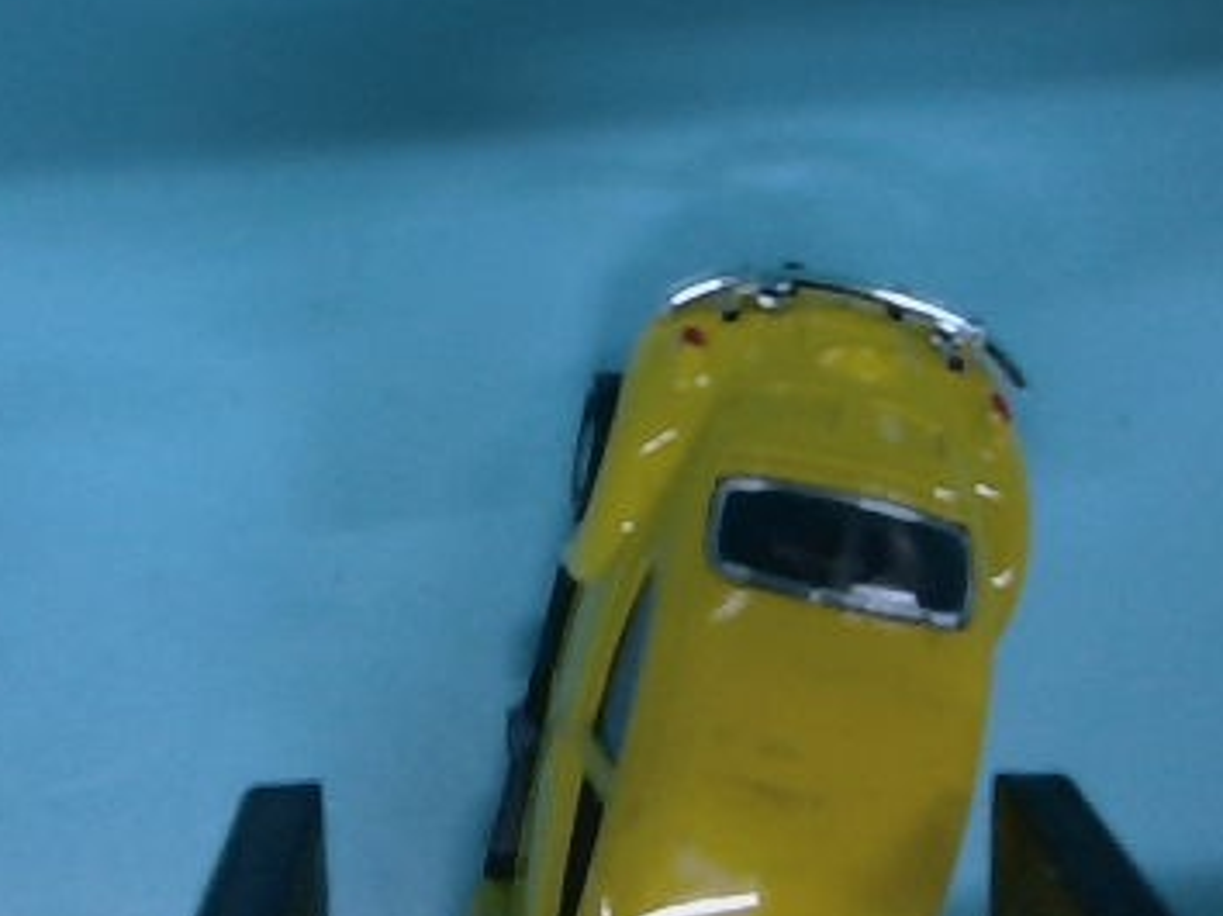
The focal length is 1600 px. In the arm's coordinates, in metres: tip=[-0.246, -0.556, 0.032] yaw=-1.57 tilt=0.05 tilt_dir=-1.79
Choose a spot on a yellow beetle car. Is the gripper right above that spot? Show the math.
Yellow beetle car: at (747, 724)
Going straight down, the gripper lands at: (657, 866)
Error right in the picture ≈ 0.007 m
Error up in the picture ≈ 0.017 m
Picture right, in the arm's axes = (cos(yaw), sin(yaw)) = (cos(-1.57), sin(-1.57)) = (0.001, -1.000)
Picture up, in the arm's axes = (-sin(yaw), cos(yaw)) = (1.000, 0.001)
Move = error right · picture right + error up · picture up = 0.007 · (0.001, -1.000) + 0.017 · (1.000, 0.001) = (0.017, -0.007) m
Goal = tip + move = (-0.246, -0.556) + (0.017, -0.007) = (-0.229, -0.563) m
Length of the move = √(0.017² + (-0.007)²) = 0.018 m
Lined up (within 0.02 m)? 0.018 < 0.02, so yes
